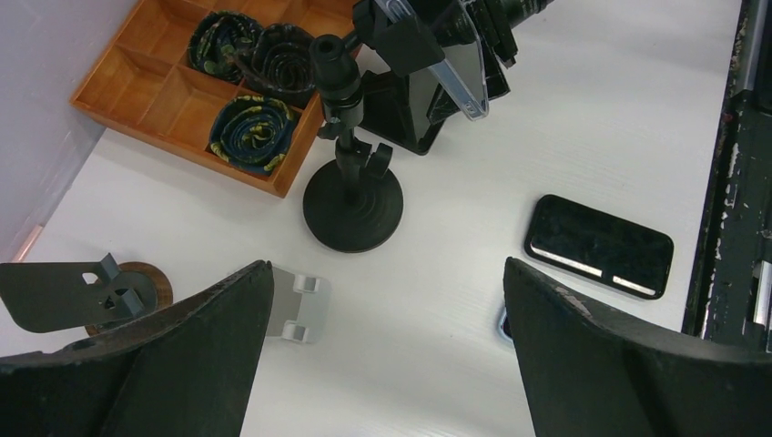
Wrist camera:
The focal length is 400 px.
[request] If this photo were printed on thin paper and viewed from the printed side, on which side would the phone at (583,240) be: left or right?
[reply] Right.
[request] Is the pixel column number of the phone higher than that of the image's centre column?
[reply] Yes.
